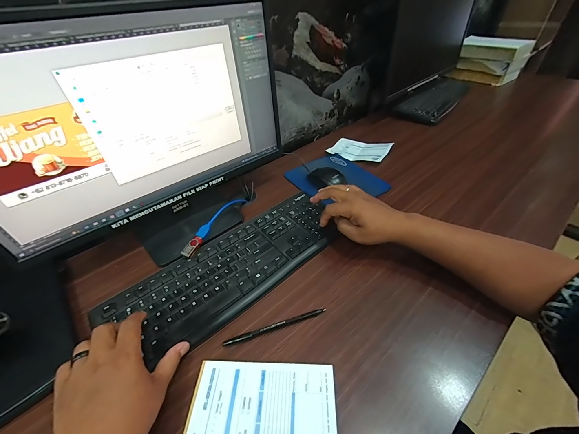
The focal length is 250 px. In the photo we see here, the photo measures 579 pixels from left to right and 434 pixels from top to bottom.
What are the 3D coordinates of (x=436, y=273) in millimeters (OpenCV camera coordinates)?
(244, 93, 420)

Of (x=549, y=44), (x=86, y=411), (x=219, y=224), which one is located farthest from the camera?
(x=549, y=44)

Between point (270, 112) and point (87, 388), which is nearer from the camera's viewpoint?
point (87, 388)

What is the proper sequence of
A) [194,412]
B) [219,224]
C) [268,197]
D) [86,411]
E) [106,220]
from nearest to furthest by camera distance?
1. [86,411]
2. [194,412]
3. [106,220]
4. [219,224]
5. [268,197]

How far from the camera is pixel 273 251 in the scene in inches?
17.83

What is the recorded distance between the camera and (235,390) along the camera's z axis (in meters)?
0.310

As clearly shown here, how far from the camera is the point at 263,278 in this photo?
16.28 inches

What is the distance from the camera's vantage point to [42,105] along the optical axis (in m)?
0.313

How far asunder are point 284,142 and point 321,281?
0.478 meters

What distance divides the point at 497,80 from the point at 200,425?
1.535 m

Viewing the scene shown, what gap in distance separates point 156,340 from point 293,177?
1.470ft

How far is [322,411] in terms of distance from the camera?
288mm

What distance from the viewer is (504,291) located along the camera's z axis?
0.354 metres

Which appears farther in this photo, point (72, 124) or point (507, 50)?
point (507, 50)

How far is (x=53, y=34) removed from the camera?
29.3 centimetres

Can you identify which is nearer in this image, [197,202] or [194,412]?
[194,412]

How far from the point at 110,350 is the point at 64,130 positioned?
0.288 m

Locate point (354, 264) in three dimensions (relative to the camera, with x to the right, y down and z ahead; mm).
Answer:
(115, 84, 447)

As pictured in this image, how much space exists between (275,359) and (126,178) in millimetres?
358

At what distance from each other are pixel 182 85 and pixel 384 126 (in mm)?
738

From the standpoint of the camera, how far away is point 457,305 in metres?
0.381

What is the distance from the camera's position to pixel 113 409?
0.239 metres

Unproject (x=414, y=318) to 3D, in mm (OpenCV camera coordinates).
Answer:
(186, 151, 379)
